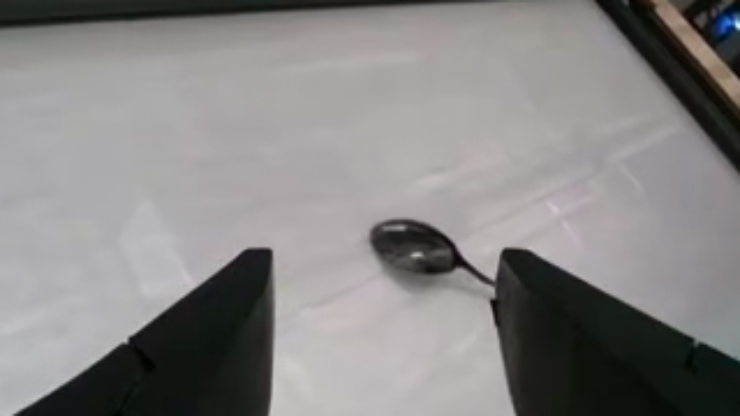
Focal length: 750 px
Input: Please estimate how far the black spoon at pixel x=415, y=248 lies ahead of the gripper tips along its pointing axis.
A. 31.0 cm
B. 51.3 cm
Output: A
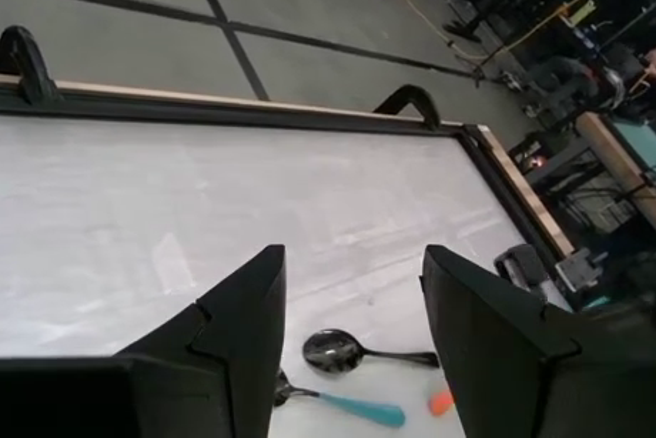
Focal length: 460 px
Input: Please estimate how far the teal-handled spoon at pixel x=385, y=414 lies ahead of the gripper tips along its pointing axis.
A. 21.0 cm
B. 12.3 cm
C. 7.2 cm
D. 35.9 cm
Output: A
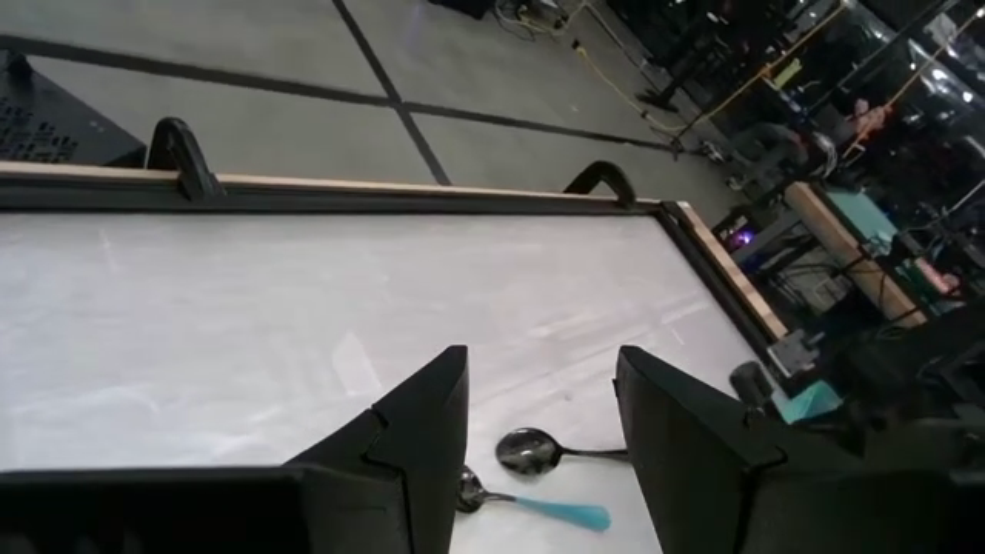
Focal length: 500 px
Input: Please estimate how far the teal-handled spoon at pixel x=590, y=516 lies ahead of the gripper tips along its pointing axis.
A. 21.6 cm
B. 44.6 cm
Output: A
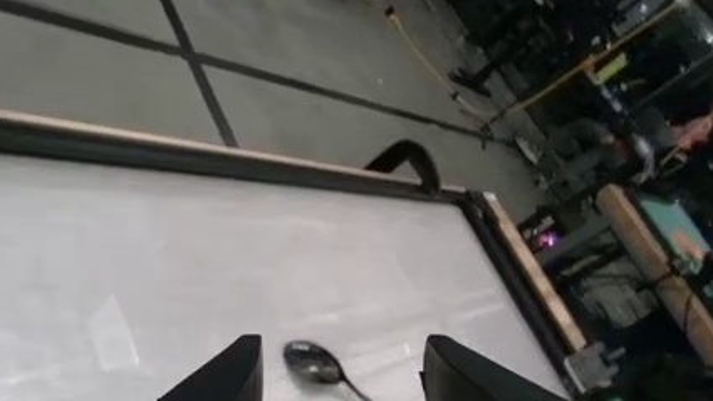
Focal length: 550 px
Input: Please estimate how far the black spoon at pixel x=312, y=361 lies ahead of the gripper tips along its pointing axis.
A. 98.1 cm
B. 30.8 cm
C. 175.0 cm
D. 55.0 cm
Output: B
